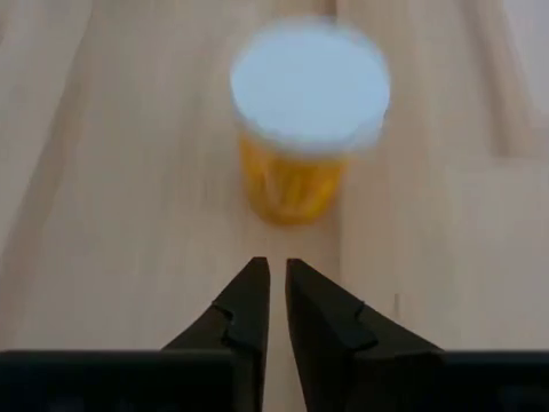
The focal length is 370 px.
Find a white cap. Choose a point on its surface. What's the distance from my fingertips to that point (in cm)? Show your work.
Where the fingertips would meet: at (282, 272), depth ≈ 10.9 cm
White cap: at (310, 81), depth ≈ 10.2 cm
Forward = object depth - fingertip depth = 10.2 - 10.9 = -0.7 cm
Right of the fingertips ≈ 0.7 cm
Down from the fingertips ≈ -5.3 cm
Straight-line distance = √(forward² + right² + down²) = √((-0.7)² + 0.7² + (-5.3)²) = 5.4 cm
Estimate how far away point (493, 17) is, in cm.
20.3
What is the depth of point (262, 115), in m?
0.10
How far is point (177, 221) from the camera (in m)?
0.16
